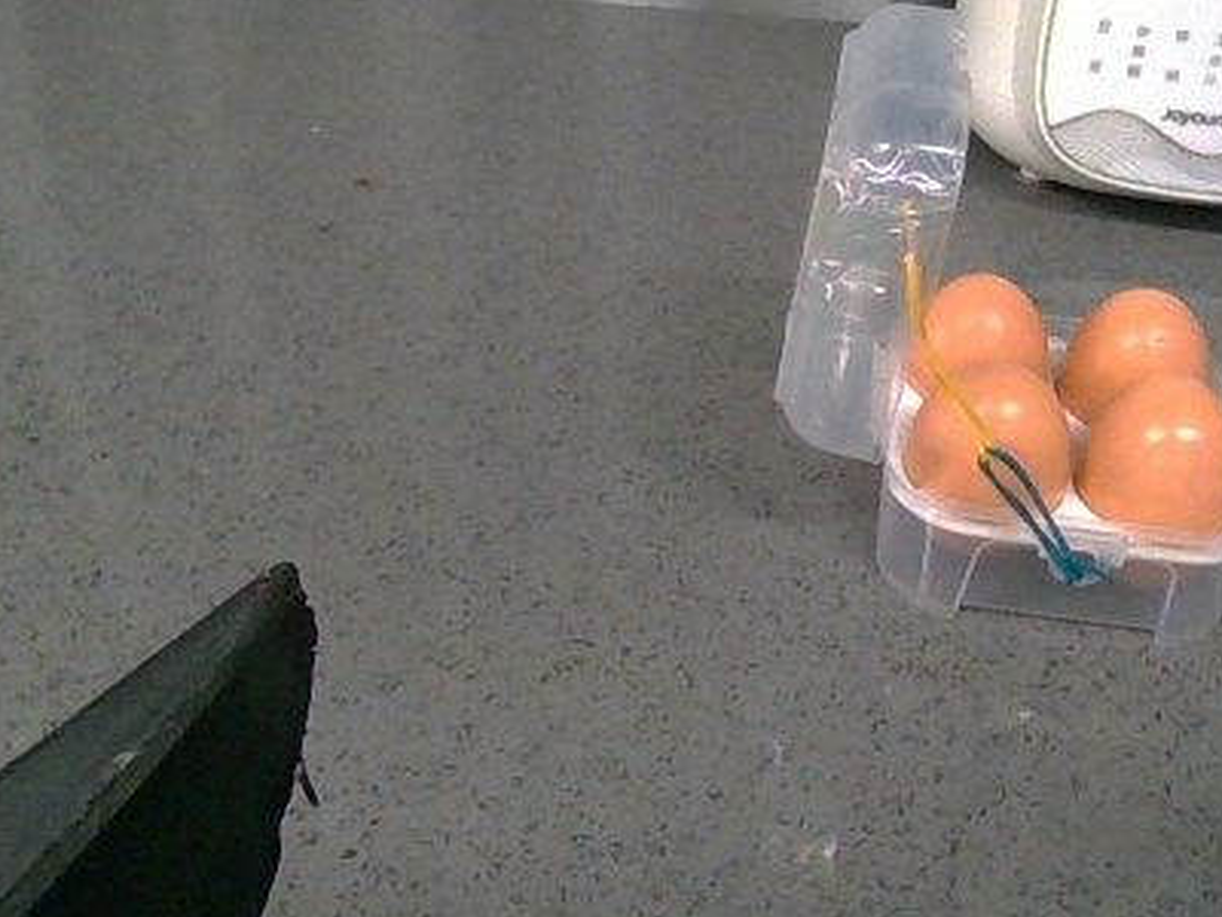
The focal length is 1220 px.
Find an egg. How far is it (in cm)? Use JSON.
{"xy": [1165, 463], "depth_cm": 30.6}
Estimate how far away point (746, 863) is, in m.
0.264
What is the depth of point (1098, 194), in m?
0.569
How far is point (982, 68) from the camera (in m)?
0.550
